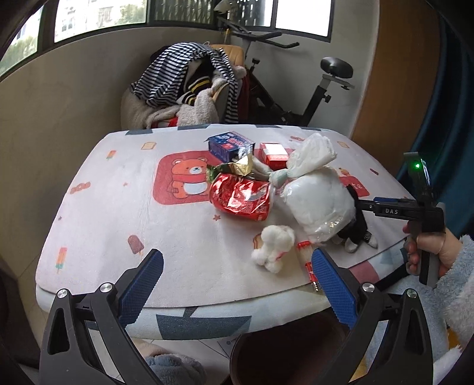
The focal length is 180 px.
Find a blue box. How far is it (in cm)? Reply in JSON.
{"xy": [229, 146], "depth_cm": 39.5}
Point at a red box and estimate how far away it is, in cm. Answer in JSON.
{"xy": [274, 154], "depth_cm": 41.5}
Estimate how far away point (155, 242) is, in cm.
25.3
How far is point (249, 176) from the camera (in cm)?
34.4
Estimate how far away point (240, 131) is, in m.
0.56
